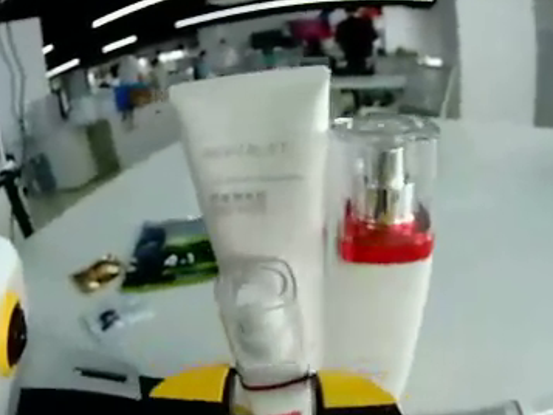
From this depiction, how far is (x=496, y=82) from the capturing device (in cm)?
208.5

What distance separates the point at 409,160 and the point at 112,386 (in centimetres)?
15.9

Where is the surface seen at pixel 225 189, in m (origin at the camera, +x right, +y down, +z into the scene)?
(-0.019, -0.007, 0.124)

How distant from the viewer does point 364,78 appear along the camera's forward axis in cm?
268.3

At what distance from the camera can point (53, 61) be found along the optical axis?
334.2cm

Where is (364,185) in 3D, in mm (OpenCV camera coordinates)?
(32, -8, 116)

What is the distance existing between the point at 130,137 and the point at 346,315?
2.886 metres

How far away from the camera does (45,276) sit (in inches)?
13.81

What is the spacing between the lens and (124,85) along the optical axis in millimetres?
2604

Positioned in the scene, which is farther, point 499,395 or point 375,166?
point 499,395

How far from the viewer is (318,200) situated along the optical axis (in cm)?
12.0

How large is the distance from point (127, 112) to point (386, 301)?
2947mm

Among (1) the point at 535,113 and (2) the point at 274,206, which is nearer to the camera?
(2) the point at 274,206

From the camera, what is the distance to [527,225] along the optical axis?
0.323 metres

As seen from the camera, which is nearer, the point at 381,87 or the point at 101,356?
the point at 101,356

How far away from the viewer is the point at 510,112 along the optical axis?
214.3 centimetres

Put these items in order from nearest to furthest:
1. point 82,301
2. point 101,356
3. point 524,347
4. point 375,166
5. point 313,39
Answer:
point 375,166, point 524,347, point 101,356, point 82,301, point 313,39

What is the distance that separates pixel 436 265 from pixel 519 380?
146 millimetres

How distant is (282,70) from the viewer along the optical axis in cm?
10.6

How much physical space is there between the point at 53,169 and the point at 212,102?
3.750 meters

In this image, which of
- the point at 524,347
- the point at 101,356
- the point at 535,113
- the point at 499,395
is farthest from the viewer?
the point at 535,113

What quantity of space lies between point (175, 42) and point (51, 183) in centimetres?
220.2

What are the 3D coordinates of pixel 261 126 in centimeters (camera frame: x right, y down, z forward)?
(-0.5, -2.9, 11.3)
